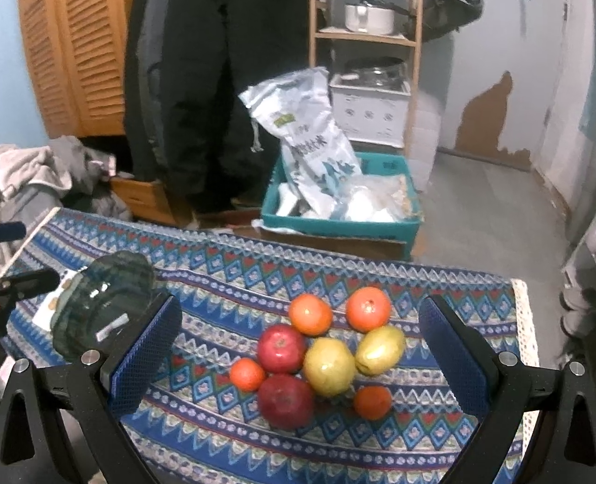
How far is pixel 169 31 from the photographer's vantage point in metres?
0.485

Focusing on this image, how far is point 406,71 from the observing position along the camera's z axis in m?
0.733

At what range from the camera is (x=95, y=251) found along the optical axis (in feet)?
1.765

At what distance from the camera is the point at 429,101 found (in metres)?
0.920

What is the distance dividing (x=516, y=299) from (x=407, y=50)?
88.0cm

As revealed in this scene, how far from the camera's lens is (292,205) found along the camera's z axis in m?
0.688

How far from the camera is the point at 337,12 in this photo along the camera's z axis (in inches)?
29.79

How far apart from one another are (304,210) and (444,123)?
47.36 inches

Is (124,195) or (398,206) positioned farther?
(124,195)

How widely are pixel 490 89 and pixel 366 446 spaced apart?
5.500 ft

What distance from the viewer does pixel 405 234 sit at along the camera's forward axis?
1.966ft

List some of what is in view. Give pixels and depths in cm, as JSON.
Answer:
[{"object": "teal crate", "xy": [342, 218], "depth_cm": 63.0}, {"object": "plate", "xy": [104, 304], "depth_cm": 44.7}, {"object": "patterned tablecloth", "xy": [239, 283], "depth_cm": 47.2}, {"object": "wooden shelf", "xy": [365, 36], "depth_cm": 60.2}]

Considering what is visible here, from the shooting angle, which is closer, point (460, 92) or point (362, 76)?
point (362, 76)

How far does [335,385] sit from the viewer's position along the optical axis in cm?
31.7

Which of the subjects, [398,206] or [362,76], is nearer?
[398,206]

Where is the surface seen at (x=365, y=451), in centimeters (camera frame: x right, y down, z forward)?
(8.2, 26.5, 28.4)

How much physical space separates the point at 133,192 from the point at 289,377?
3.333 ft

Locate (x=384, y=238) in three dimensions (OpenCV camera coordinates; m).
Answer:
(0.189, -0.005, 0.612)
